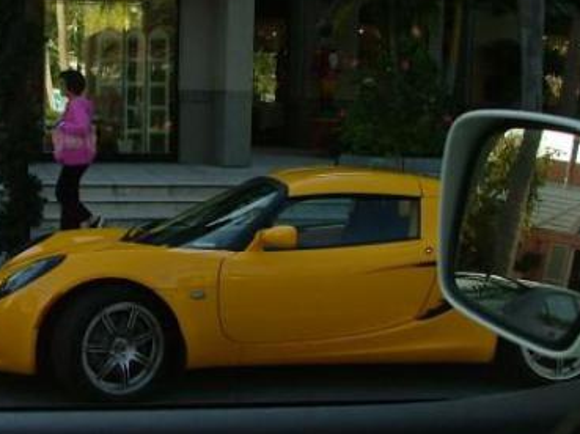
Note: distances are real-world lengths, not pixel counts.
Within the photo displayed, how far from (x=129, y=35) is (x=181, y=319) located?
10730 millimetres

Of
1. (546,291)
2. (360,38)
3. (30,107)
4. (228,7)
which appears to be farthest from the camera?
(360,38)

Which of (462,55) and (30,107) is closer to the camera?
(30,107)

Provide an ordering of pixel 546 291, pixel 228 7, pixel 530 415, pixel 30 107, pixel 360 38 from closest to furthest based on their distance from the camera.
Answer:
pixel 546 291, pixel 530 415, pixel 30 107, pixel 228 7, pixel 360 38

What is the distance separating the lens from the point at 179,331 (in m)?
5.49

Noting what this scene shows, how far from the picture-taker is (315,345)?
5.41 metres

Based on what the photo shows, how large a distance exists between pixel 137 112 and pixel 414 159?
4945 mm

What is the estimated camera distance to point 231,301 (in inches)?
217

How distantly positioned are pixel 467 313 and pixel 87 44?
14.2m

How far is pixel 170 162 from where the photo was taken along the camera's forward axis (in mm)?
15600

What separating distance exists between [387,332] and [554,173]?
3.65 meters

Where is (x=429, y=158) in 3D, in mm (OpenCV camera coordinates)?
(1495, -629, 12233)

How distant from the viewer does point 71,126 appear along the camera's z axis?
9894 mm

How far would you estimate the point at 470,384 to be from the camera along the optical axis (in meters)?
3.60

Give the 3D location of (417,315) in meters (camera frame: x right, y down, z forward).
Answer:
(0.58, 0.45, 5.23)

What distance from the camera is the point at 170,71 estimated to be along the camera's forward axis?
15.7m

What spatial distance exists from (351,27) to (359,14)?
14.2 inches

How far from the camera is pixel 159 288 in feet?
18.0

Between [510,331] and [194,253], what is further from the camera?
[194,253]

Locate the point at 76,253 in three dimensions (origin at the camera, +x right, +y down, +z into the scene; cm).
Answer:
(-108, 19, 575)

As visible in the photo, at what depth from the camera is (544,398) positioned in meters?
2.52

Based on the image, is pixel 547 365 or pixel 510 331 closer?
pixel 510 331

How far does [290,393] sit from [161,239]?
1.76 m
